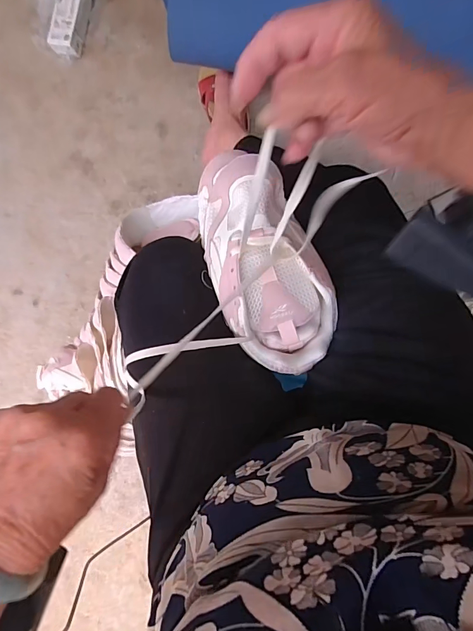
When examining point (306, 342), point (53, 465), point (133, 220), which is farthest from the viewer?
point (133, 220)

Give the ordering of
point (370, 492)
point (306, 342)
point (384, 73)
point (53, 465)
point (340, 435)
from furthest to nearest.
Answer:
1. point (306, 342)
2. point (340, 435)
3. point (370, 492)
4. point (53, 465)
5. point (384, 73)

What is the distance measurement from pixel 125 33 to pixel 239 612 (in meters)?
0.965

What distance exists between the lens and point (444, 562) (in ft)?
0.613

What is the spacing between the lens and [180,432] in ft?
1.181

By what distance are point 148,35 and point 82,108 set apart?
197 mm

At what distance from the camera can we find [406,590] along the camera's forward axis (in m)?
0.185

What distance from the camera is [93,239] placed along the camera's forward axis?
813 millimetres

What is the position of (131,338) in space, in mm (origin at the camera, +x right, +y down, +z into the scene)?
(-114, 25, 427)

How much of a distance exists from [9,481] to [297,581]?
157 millimetres

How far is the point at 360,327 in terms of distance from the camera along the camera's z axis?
39.4 centimetres

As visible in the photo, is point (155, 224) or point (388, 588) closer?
point (388, 588)

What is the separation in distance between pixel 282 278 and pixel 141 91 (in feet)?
2.115

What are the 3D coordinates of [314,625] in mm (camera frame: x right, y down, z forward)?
(37, 147, 185)

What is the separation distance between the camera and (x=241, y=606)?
0.205m

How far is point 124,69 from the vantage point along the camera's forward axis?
2.617ft

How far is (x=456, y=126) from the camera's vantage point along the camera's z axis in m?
0.181

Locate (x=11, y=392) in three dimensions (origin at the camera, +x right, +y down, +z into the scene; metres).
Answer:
(-0.487, 0.167, 0.844)

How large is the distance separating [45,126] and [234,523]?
864mm

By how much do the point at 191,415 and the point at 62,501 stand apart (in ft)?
0.564

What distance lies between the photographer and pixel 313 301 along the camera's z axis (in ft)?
1.238

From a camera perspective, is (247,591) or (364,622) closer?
(364,622)

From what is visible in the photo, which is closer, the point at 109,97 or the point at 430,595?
the point at 430,595
